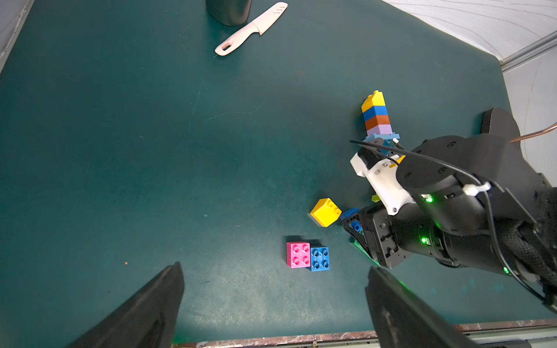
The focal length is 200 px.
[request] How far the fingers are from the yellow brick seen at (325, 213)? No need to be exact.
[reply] Approximately 23cm.
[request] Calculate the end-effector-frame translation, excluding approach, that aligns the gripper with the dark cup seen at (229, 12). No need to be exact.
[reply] Correction is 8cm to the left and 16cm up.
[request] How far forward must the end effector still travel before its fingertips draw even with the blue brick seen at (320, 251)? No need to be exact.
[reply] Still 16cm.
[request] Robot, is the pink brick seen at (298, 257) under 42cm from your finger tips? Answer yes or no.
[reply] yes
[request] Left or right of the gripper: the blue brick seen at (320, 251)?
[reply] I'm going with right.
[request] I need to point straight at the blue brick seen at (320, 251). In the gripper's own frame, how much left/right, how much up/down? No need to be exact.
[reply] To line the gripper up with the blue brick seen at (320, 251) in its own frame, it should move 7cm to the right and 16cm down.
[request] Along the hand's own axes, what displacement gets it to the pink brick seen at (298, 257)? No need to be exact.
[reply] Go 3cm to the right, 16cm down and 14cm forward.
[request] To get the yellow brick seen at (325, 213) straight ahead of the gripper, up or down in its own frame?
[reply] Go down.
